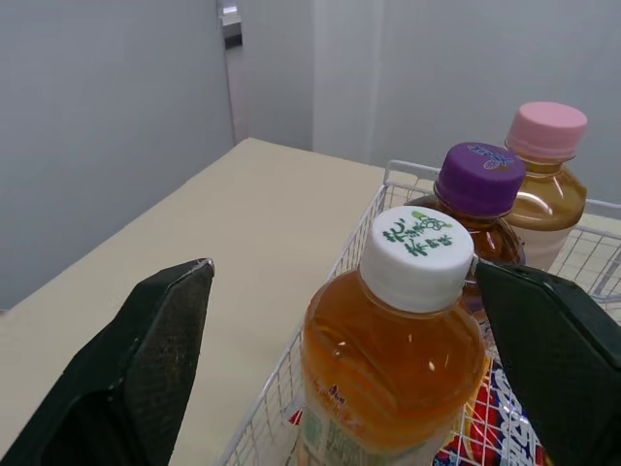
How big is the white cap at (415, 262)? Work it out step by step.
Physical span ~ 3.1 cm
Endpoints: (400, 308), (433, 210)
Apparent span = sqrt((433 - 400)**2 + (308 - 210)**2) = 103 px
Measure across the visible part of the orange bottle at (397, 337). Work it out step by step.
Physical span ~ 5.8 cm
Endpoints: (303, 334), (482, 341)
Apparent span = sqrt((482 - 303)**2 + (341 - 334)**2) = 179 px
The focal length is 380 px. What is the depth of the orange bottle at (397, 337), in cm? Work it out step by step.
Distance from the camera = focal length * physical span / apparent span = 380 * 5.8 / 179 = 12.3 cm
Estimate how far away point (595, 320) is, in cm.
6.4
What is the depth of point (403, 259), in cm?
10.0
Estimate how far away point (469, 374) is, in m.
0.117
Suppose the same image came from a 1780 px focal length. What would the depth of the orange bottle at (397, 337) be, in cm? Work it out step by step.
Distance from the camera = focal length * physical span / apparent span = 1780 * 5.8 / 179 = 57.7 cm
